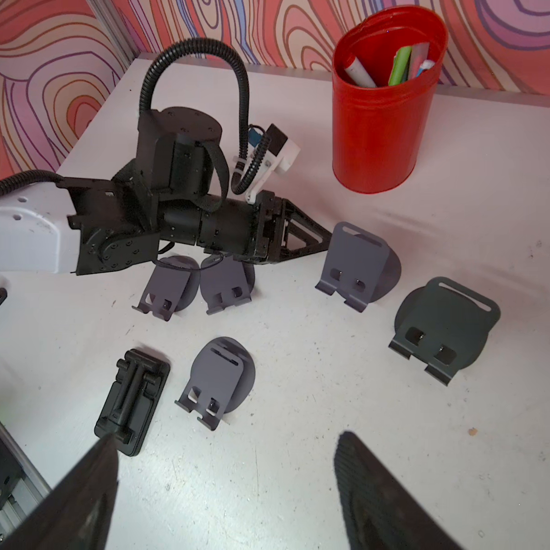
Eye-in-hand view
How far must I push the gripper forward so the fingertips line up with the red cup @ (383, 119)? 29.1 cm forward.
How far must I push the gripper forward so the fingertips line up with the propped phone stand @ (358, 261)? 23.9 cm forward.
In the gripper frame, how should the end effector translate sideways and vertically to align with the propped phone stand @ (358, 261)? You'd move 13.5 cm right and 4.7 cm down.
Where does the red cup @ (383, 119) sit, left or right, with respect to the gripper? Looks like right.
